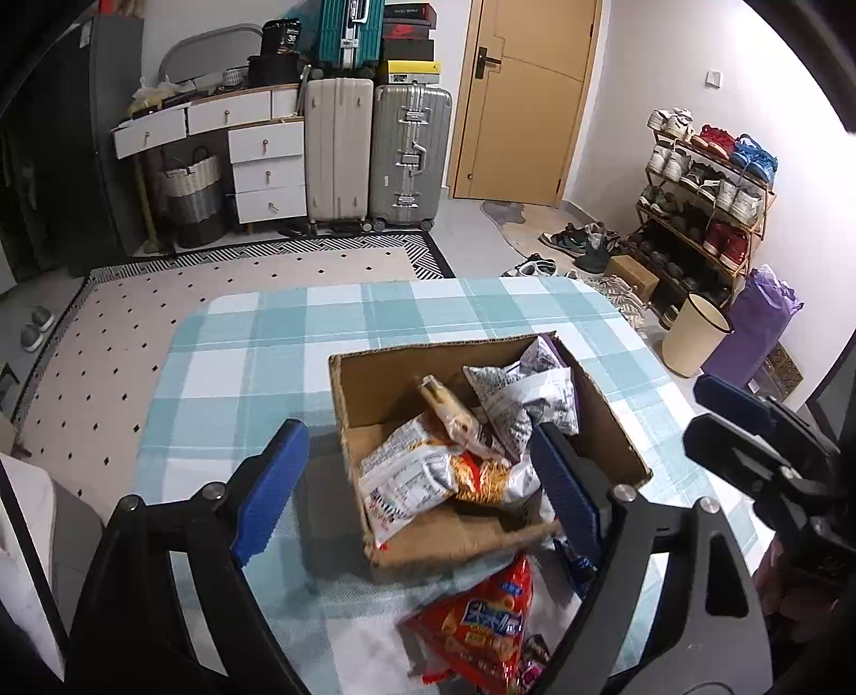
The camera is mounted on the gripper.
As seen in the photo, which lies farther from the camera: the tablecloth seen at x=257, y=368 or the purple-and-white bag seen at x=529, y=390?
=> The tablecloth.
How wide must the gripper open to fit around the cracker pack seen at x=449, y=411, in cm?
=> 2.3 centimeters.
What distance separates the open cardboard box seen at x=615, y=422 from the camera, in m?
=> 0.211 meters.
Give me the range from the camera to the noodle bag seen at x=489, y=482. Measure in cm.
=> 22.2 centimeters.
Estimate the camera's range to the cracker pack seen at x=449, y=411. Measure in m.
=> 0.217 meters.
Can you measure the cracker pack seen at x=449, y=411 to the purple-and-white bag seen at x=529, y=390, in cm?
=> 5.9 centimeters.
